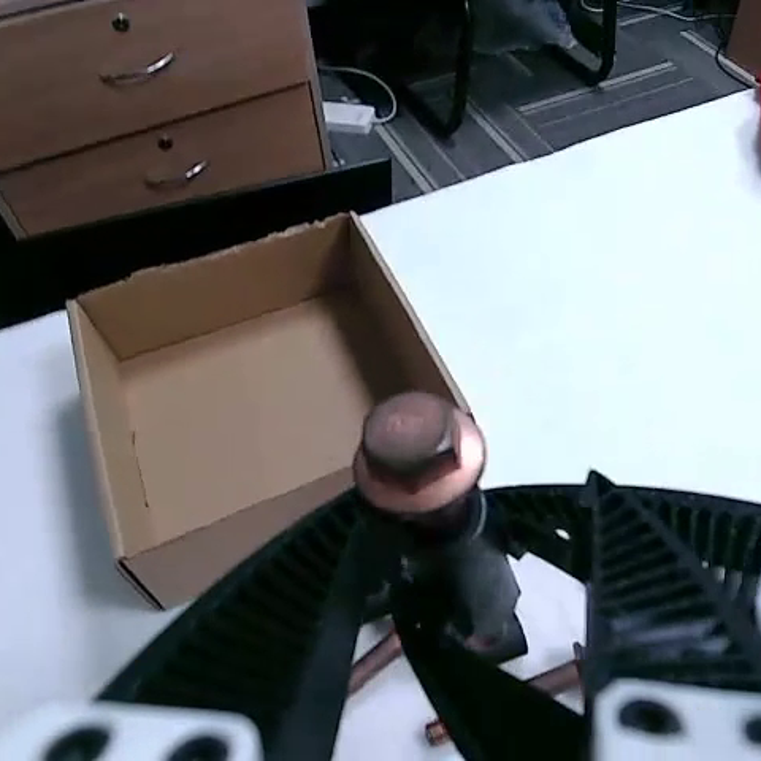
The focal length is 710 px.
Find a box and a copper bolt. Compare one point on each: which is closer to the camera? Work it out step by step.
Box: pixel (232, 398), depth ≈ 38.4 cm
Copper bolt: pixel (419, 443), depth ≈ 11.1 cm
Comparison: 11.1 < 38.4
Closer: copper bolt
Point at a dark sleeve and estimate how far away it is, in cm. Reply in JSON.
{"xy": [466, 584], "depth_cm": 13.6}
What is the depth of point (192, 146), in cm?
120.3
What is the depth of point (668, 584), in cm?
9.1
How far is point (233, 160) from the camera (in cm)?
125.5
